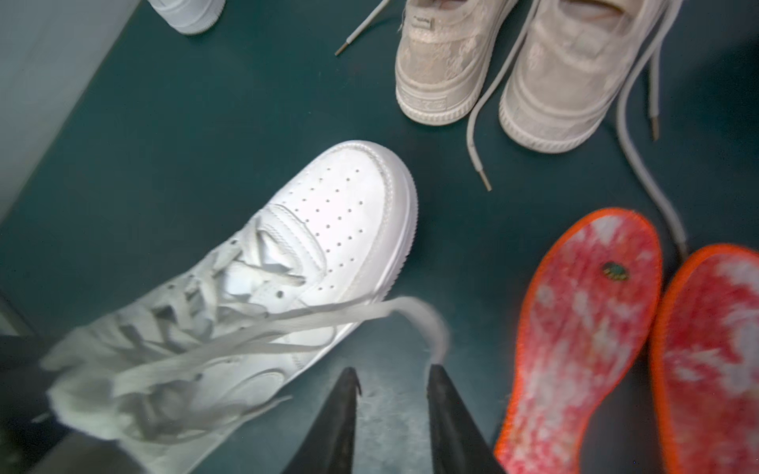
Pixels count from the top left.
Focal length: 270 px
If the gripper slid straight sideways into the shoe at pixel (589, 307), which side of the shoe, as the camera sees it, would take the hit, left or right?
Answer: left
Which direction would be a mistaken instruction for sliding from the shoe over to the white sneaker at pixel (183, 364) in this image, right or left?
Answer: right
